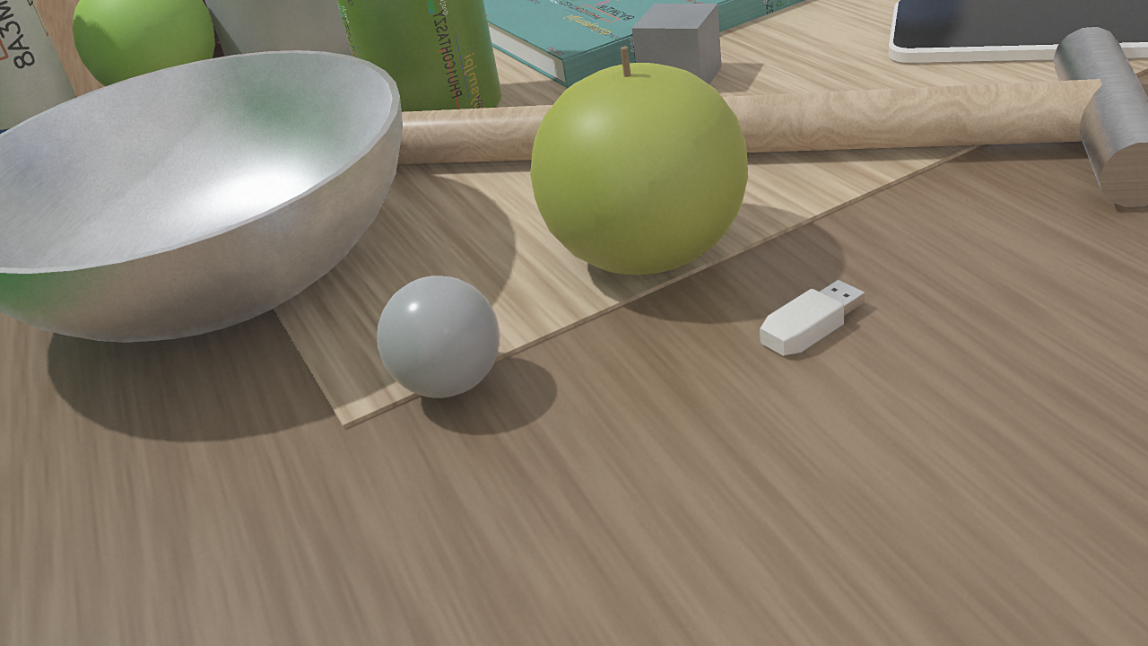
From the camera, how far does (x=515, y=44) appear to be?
1.940 feet

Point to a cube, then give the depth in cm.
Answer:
(680, 38), 50.6 cm

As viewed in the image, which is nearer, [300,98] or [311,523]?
[311,523]

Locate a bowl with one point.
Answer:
(190,185)

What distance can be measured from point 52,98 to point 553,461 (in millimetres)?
431

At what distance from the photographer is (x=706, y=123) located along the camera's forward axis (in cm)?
35.3

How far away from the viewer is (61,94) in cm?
59.6

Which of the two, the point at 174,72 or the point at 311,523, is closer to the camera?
the point at 311,523

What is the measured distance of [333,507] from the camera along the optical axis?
1.042ft

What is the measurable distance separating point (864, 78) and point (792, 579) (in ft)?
1.025

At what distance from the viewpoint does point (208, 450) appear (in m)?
0.349

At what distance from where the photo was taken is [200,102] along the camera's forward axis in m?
0.484

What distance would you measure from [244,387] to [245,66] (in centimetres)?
17.8

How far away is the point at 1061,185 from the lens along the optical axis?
1.333ft

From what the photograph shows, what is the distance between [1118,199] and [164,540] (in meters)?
0.351

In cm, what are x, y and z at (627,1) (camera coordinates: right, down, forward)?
(3.1, -18.5, 59.9)

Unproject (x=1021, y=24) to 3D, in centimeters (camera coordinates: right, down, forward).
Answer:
(22.0, -14.7, 51.2)

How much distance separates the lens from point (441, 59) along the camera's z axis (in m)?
0.495
